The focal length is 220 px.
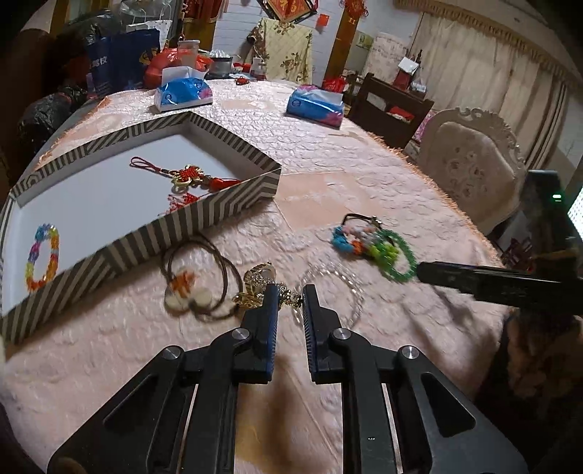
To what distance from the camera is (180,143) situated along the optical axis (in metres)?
0.290

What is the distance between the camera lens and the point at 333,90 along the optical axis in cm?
284.2

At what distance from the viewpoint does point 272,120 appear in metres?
0.424

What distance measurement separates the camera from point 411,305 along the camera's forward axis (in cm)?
18.5

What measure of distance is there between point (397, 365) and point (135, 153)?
0.364 meters

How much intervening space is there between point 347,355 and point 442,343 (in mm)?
167

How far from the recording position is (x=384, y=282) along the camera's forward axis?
0.198 meters

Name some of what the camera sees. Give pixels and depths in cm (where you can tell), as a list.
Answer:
- striped box (226,208): 19.6 cm
- clear bead bracelet (344,288)
- brown cord necklace (199,268)
- gold ornament (257,283)
- rainbow bracelet (42,257)
- red knot charm (190,175): 23.1 cm

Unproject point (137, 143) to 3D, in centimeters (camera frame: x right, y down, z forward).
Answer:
(-23.0, -14.6, 26.4)

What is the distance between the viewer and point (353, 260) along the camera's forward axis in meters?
0.208

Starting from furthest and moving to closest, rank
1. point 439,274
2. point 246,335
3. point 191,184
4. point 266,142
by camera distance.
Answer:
point 266,142 > point 191,184 > point 439,274 > point 246,335

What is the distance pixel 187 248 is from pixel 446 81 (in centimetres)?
381.6

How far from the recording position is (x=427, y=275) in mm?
168

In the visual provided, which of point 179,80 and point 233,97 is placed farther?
point 233,97

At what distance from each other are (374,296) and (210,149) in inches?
10.90

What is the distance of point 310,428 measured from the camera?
104 mm

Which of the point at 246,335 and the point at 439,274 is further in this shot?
the point at 439,274

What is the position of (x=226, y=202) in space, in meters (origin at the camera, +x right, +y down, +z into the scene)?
(-0.054, -0.032, 0.191)
